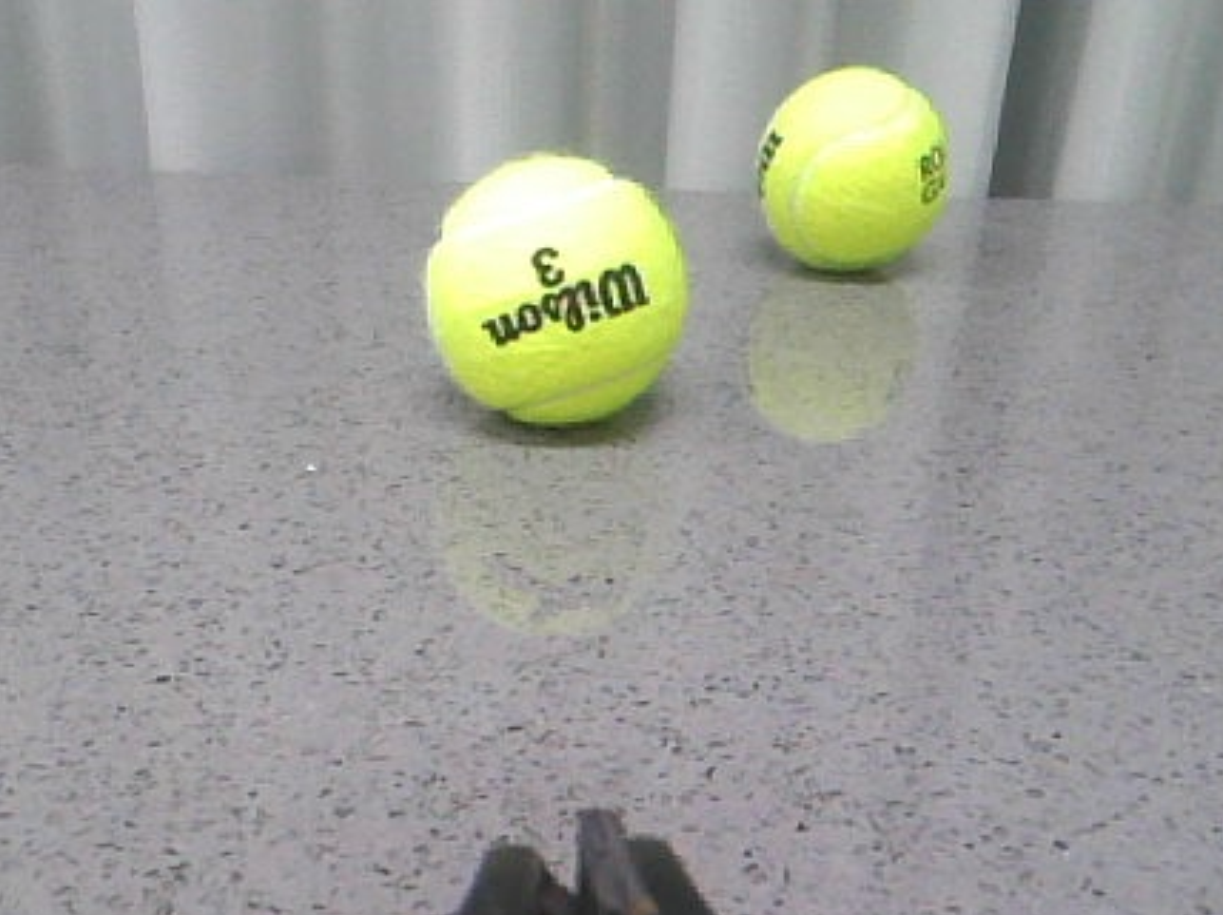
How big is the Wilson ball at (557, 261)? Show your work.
True size ≈ 6.3 cm
Edges: (557, 158), (557, 423)
Size in the image = 423 - 158 = 265 px
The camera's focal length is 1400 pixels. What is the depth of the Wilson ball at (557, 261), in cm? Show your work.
Distance = focal length · true size / size in the image = 1400 · 6.3 / 265 = 33.3 cm
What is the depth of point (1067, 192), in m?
0.61
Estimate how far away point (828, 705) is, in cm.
25.5
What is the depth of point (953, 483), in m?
0.34
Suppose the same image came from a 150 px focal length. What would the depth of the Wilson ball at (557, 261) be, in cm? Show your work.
Distance = focal length · true size / size in the image = 150 · 6.3 / 265 = 3.6 cm
